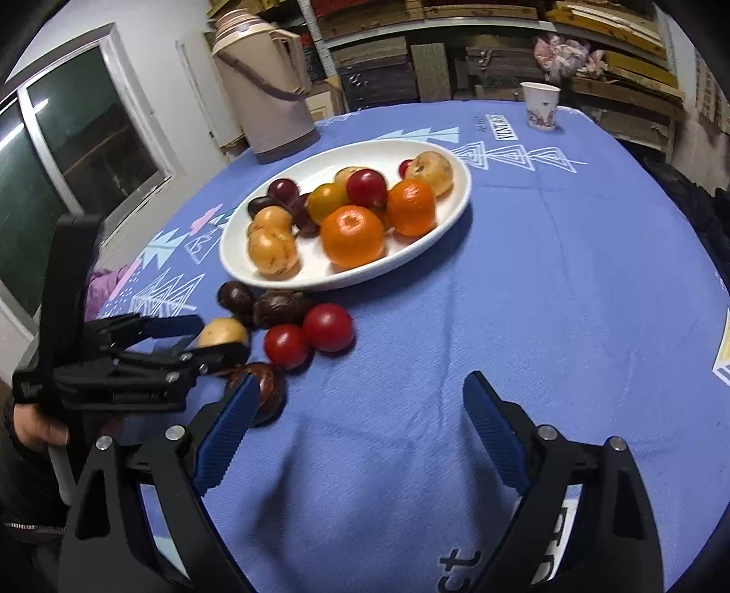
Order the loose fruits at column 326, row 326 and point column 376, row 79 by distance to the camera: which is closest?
loose fruits at column 326, row 326
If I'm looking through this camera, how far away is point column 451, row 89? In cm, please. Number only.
108.1
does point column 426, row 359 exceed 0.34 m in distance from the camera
Nope
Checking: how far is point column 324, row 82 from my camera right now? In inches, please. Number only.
43.9
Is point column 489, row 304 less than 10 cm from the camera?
Nope
